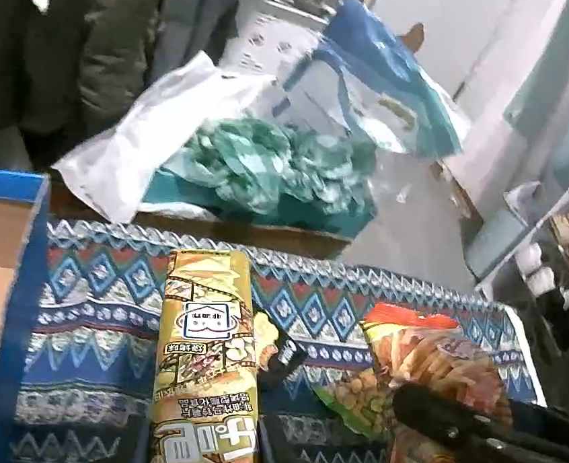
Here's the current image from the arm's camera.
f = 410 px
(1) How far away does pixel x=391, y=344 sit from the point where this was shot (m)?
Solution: ~0.182 m.
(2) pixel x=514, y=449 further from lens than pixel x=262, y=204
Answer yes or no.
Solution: No.
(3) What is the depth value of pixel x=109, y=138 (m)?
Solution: ~0.483 m.
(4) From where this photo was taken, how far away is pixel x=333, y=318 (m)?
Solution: ~0.422 m.
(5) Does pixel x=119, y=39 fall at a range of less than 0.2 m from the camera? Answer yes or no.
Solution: No.
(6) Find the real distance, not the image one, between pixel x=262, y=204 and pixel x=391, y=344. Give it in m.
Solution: ~0.307 m.
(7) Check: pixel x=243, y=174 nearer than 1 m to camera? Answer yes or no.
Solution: Yes.
